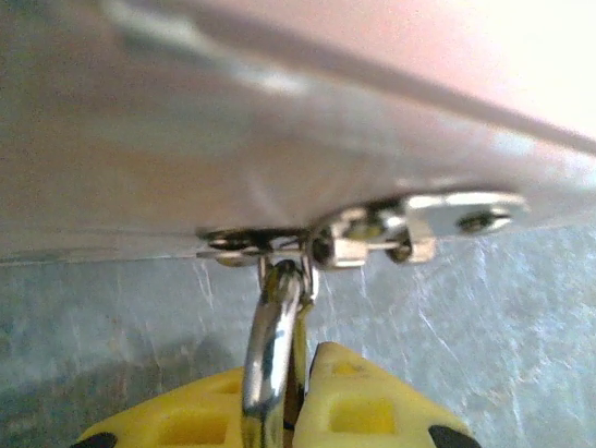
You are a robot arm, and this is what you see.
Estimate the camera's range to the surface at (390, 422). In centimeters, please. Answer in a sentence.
The distance from the camera to the surface at (390, 422) is 6.7cm.
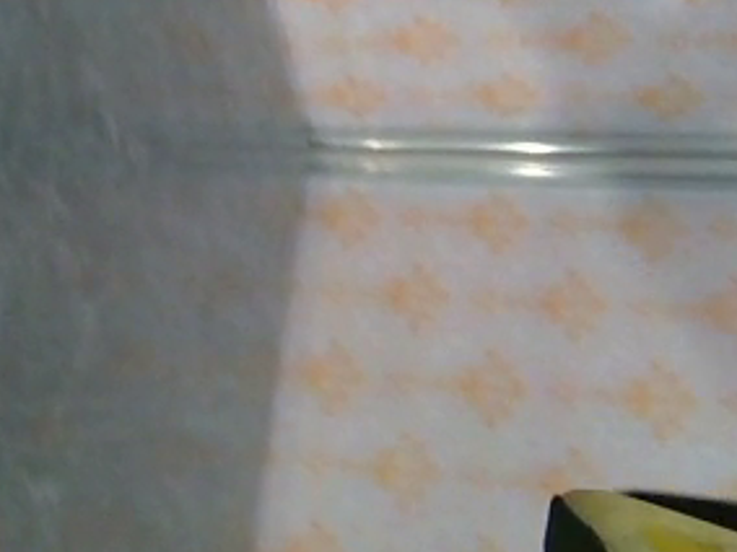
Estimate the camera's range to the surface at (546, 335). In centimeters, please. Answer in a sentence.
The distance from the camera to the surface at (546, 335) is 83.4cm.
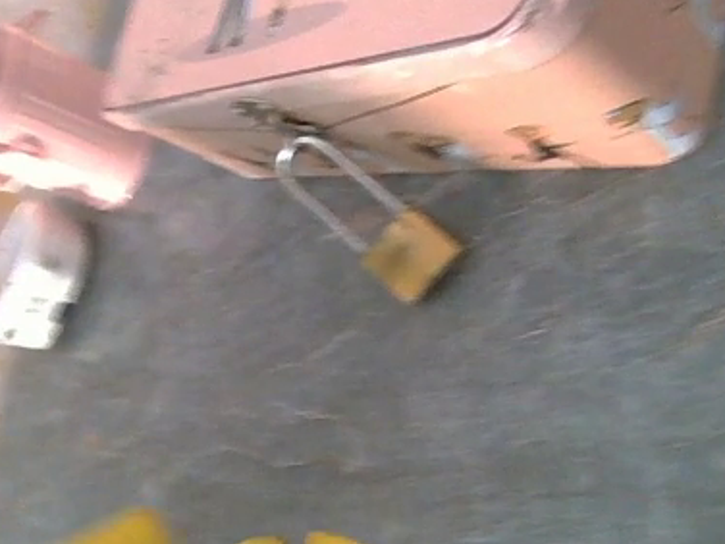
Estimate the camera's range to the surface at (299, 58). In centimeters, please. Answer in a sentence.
The distance from the camera to the surface at (299, 58) is 23.7cm.
